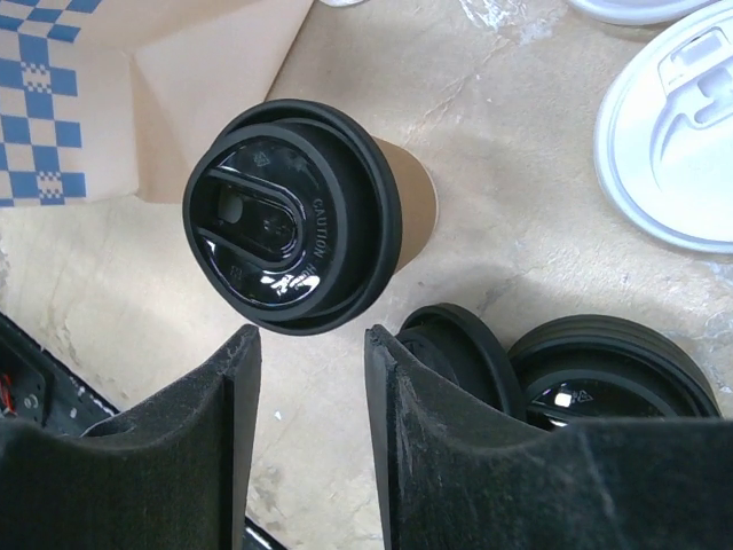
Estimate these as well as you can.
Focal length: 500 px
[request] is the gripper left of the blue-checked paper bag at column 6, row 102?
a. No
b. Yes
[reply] a.
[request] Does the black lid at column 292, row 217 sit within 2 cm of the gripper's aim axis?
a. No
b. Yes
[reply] b.
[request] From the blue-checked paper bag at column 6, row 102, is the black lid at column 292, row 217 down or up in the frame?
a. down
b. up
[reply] a.
